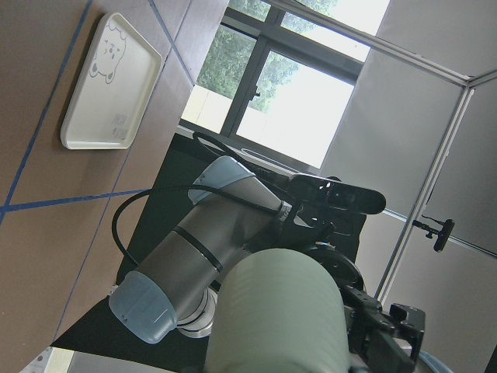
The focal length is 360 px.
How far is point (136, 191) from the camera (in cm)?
109.9
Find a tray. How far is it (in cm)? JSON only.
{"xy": [118, 78], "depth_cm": 65.8}
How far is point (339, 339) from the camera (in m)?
0.16
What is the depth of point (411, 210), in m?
1.30
